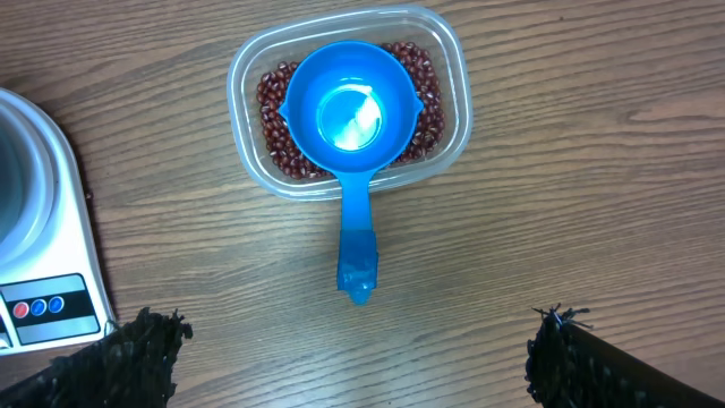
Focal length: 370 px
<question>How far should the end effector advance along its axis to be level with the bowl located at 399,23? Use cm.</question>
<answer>20</answer>
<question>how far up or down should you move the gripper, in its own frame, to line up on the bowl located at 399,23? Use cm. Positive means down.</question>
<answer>-8</answer>
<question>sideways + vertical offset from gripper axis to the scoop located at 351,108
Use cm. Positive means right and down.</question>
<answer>[-1, -2]</answer>
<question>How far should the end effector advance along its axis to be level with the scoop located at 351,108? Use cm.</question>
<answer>21</answer>
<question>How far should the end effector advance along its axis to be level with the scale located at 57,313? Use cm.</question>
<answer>16</answer>
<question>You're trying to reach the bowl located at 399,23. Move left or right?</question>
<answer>right</answer>
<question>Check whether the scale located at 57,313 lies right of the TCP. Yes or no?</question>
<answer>no</answer>
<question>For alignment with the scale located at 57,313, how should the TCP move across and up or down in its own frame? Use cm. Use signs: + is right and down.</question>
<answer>[-25, 14]</answer>
